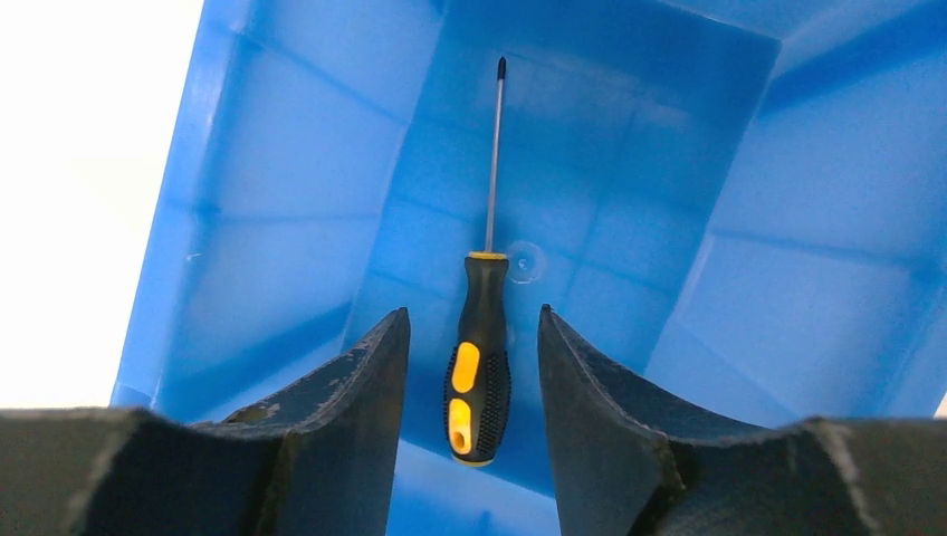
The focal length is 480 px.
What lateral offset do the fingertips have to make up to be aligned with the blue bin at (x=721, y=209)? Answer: Compared with the fingertips, the blue bin at (x=721, y=209) sits off to the side by 9.5 cm right.
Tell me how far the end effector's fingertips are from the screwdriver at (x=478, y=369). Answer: Measured at the fingertips, my distance to the screwdriver at (x=478, y=369) is 3.7 cm.
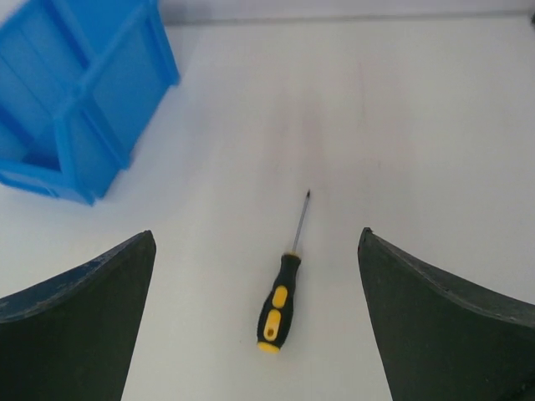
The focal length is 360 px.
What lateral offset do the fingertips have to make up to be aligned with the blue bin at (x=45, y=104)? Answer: Compared with the fingertips, the blue bin at (x=45, y=104) sits off to the side by 25.9 cm left.
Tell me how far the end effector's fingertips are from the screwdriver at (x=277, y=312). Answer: Measured at the fingertips, my distance to the screwdriver at (x=277, y=312) is 15.0 cm.
